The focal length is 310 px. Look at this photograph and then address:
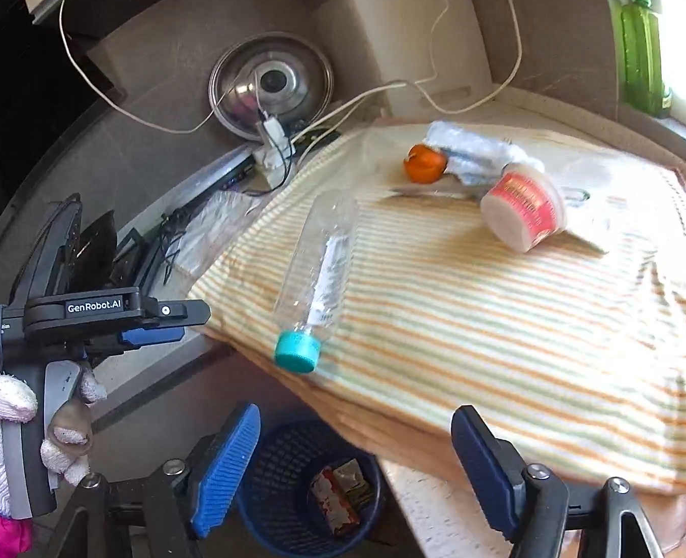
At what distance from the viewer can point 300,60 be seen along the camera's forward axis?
25.18 inches

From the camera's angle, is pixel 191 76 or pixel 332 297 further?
pixel 191 76

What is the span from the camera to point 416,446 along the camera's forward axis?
0.175 m

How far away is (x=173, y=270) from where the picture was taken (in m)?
0.484

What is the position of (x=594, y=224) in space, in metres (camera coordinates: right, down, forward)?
(0.222, -0.057, 0.211)

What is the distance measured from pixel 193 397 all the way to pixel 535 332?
464 mm

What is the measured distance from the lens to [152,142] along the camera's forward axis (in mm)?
650

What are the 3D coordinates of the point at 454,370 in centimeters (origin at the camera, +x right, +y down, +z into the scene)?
(7.2, 5.7, 18.6)

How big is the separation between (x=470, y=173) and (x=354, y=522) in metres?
0.640

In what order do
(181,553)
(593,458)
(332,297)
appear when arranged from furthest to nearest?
(332,297) → (593,458) → (181,553)

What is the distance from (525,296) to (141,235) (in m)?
0.754

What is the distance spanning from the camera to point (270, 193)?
530 mm

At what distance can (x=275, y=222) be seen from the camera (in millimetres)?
416

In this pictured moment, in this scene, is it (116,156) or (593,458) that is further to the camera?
(116,156)

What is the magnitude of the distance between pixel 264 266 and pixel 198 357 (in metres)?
0.147

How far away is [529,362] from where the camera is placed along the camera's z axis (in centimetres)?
16.7

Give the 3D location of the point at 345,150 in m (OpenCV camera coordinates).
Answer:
(0.003, -0.230, 0.525)

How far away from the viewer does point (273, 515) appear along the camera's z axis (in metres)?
0.454

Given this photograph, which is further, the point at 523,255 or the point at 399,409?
the point at 523,255

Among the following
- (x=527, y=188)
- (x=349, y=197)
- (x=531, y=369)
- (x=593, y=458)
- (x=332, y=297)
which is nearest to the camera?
(x=593, y=458)

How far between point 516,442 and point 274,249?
32.1 cm

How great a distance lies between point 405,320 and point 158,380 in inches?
14.54

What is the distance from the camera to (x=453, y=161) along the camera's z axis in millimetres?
338
